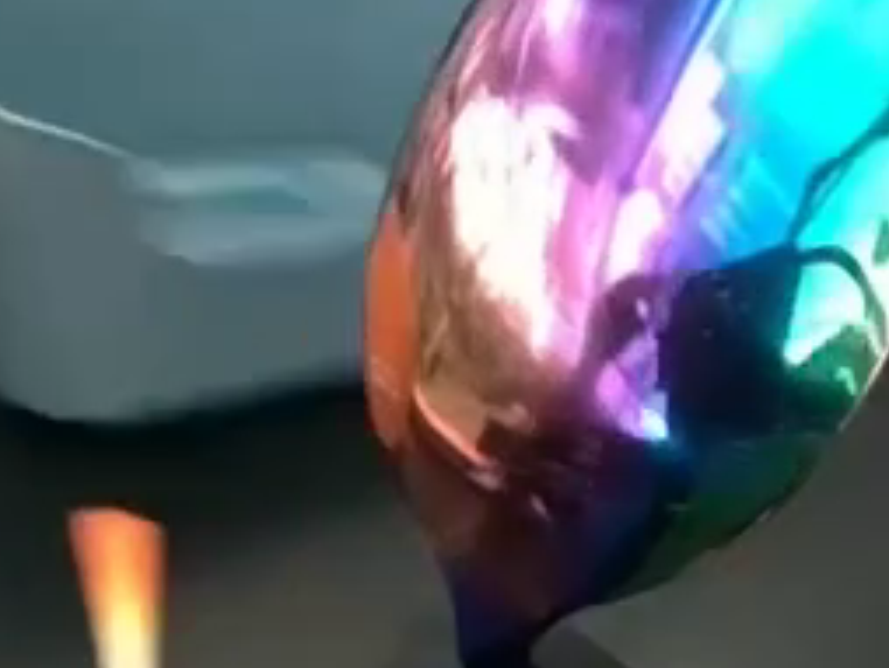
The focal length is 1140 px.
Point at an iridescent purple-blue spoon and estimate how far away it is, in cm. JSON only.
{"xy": [673, 208], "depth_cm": 8.0}
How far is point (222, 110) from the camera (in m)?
0.521
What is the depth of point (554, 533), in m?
0.090
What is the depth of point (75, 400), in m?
0.369
